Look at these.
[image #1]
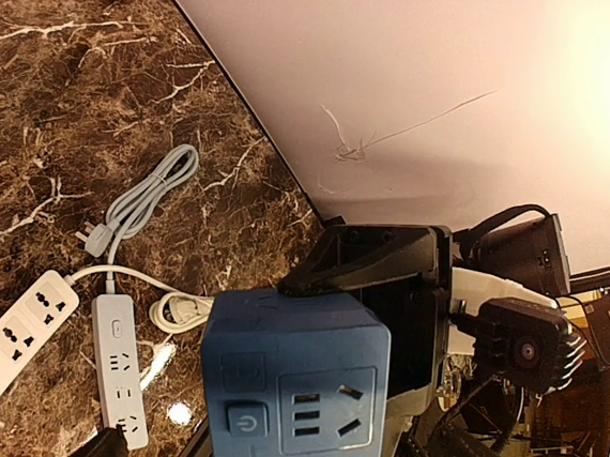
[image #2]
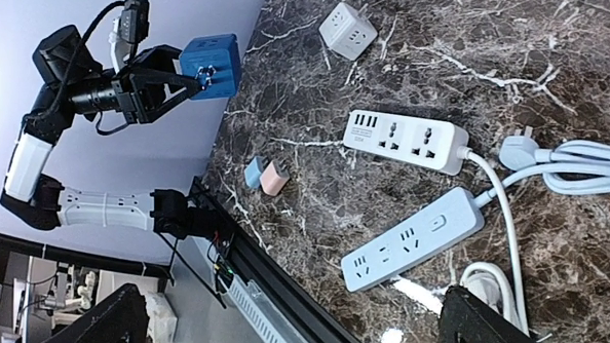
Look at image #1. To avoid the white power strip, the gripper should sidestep right.
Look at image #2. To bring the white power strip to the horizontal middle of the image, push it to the left.
